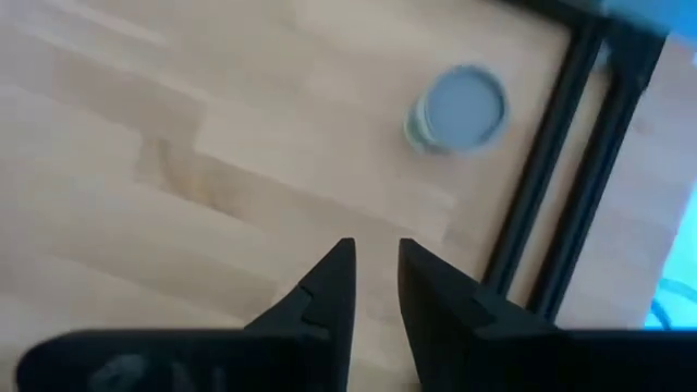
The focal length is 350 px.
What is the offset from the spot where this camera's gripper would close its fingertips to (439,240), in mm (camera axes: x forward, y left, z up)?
(247, -81, -28)

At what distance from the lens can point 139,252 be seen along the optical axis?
0.34m

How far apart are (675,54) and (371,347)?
42.0cm

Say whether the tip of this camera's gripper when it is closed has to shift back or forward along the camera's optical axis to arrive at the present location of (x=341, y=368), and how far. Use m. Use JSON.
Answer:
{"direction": "back", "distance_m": 0.038}

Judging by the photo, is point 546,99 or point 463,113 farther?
point 546,99

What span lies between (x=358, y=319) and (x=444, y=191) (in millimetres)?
156

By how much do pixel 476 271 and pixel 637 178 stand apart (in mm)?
185

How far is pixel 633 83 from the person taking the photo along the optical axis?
33.8 centimetres

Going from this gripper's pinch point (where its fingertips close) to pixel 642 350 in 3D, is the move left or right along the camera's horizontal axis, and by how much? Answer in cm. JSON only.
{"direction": "right", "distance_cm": 1.7}

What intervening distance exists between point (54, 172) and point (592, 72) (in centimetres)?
53.6

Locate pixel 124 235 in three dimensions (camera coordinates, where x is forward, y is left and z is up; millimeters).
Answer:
(339, 219, -41)

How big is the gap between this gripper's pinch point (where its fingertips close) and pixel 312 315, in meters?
0.05

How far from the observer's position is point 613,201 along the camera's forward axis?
346mm

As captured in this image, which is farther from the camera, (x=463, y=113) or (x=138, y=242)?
(x=138, y=242)

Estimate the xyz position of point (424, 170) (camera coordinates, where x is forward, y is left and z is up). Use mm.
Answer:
(353, -75, 24)

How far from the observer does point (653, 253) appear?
0.35m

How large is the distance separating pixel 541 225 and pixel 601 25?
0.666ft

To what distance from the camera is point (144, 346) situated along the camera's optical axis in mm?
33

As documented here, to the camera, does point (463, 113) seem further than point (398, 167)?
No

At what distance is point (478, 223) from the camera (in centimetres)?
35.7

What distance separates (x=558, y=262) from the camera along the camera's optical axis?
34.3 centimetres

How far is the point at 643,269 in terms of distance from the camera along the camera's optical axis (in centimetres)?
35.1

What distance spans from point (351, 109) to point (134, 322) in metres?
0.30

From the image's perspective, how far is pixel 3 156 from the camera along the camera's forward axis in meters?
0.33

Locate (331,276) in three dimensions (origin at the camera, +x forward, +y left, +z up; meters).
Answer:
(0.076, 0.004, -0.018)
